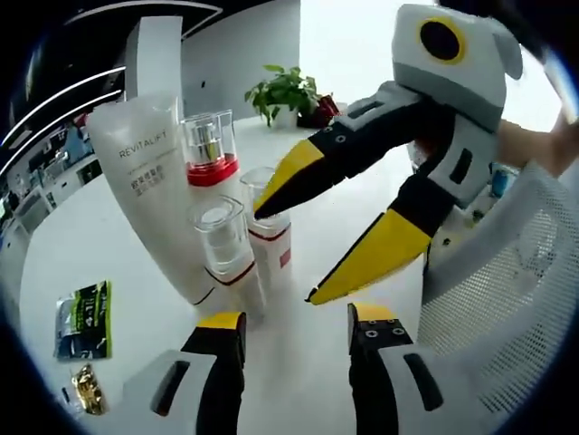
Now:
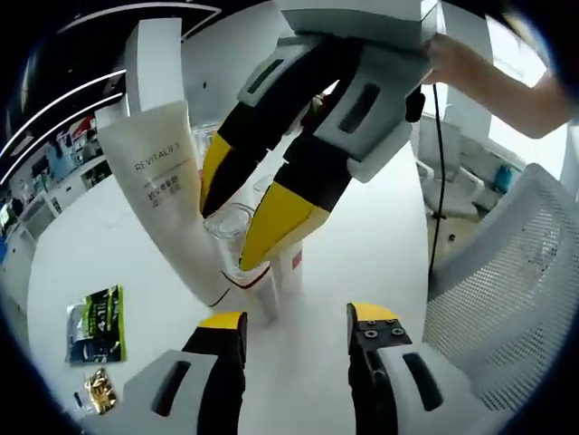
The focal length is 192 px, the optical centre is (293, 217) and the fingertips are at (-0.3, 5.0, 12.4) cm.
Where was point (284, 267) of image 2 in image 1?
[271, 265]
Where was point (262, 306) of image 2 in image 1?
[247, 304]
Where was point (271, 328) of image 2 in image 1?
[261, 327]
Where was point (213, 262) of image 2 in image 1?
[196, 257]
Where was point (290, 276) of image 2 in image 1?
[279, 274]
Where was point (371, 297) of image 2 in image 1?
[364, 298]
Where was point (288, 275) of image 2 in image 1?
[276, 273]
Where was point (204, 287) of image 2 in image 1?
[188, 284]
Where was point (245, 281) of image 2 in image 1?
[227, 277]
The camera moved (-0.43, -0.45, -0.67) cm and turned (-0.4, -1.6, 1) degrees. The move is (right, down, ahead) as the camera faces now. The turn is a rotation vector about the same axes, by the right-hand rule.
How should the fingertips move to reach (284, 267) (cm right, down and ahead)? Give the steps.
In image 1: (271, 265)
Lens distortion: small
Without the rotation = (271, 265) rotated by (0.4, 1.6, -1) degrees = (277, 264)
Parallax in x = 277 - 284 = -7 px, too small to triangulate
Estimated depth ≈ 16.0 cm
Right of the camera = (x - centre x) × depth / focal length = (284 - 293) × 16.0 / 192 = -0.8 cm
Down from the camera = (y - centre y) × depth / focal length = (267 - 217) × 16.0 / 192 = 4.2 cm
Offset = (right, down, depth) - fingertips = (-0.8, 4.2, 16.0) - (-0.3, 5.0, 12.4) = (-0.5, -0.8, 3.6) cm
Would the fingertips close on that exact spot? no
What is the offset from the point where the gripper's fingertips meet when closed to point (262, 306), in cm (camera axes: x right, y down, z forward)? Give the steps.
In image 1: (247, 304)
Lens distortion: small
Without the rotation = (247, 304) rotated by (0.4, 1.6, -1) degrees = (254, 303)
Parallax in x = 254 - 262 = -8 px, too small to triangulate
Estimated depth ≈ 14.6 cm
Right of the camera ≈ -2.5 cm
Down from the camera ≈ 7.4 cm
Offset = (right, down, depth) - fingertips = (-2.5, 7.4, 14.6) - (-0.3, 5.0, 12.4) = (-2.2, 2.4, 2.2) cm
Would the fingertips close on that exact spot? no
